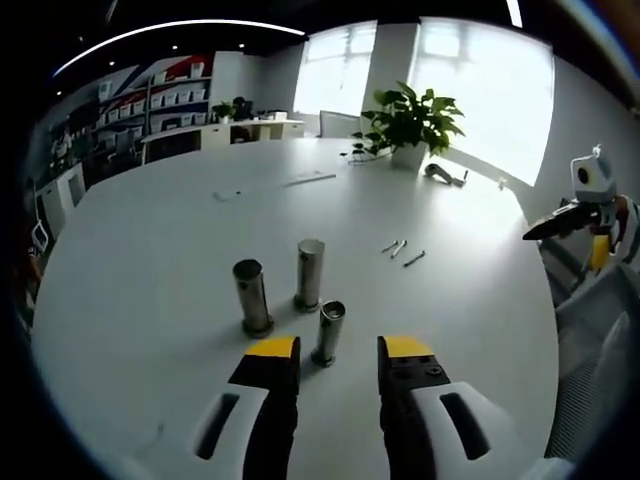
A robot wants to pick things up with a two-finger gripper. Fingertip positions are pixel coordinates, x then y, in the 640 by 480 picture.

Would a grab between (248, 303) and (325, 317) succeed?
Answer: No

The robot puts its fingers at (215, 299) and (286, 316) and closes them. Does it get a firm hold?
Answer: Yes

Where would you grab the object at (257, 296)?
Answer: [[225, 304], [280, 295]]

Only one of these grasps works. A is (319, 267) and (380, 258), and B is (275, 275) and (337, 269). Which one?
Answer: B

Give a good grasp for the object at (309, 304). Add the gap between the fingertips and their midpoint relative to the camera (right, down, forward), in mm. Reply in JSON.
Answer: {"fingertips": [[283, 273], [333, 278]], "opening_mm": 41, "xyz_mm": [-21, 26, 168]}

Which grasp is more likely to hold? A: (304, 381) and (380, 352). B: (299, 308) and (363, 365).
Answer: B

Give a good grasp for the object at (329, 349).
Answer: [[288, 319], [369, 353]]

